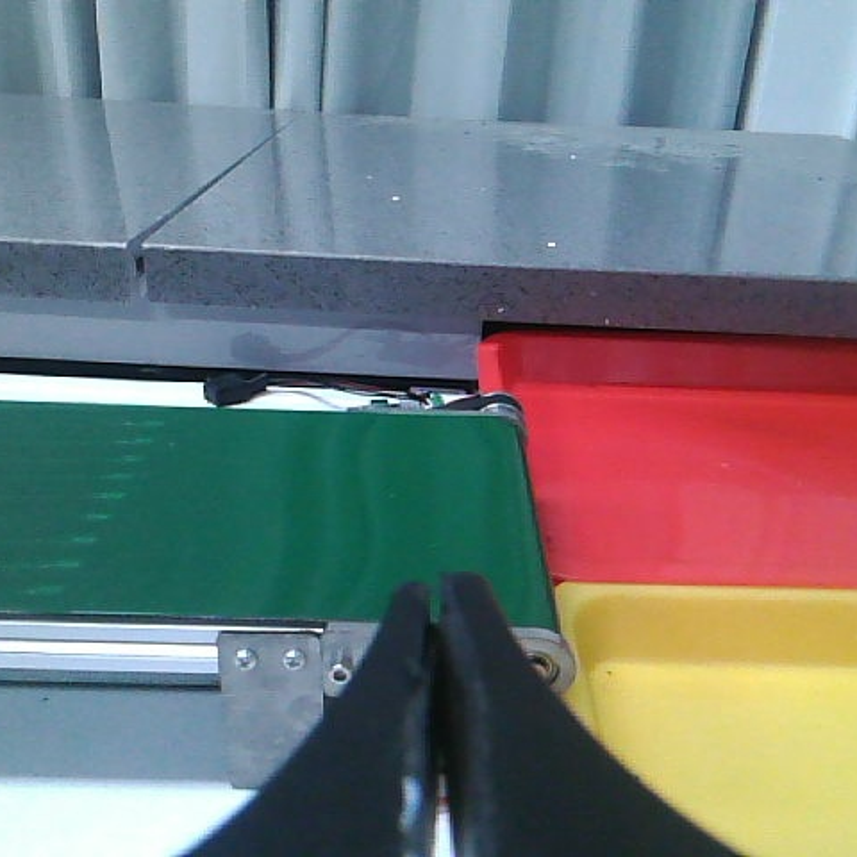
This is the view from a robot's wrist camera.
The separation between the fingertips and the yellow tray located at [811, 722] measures 28.0cm.
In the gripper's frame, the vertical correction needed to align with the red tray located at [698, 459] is 13.7cm down.
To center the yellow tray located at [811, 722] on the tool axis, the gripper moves 14.2cm to the right and 16.1cm down.
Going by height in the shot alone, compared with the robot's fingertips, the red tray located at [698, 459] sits higher.
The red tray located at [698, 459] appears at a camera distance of 51.2cm.
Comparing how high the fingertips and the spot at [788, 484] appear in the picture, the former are lower.
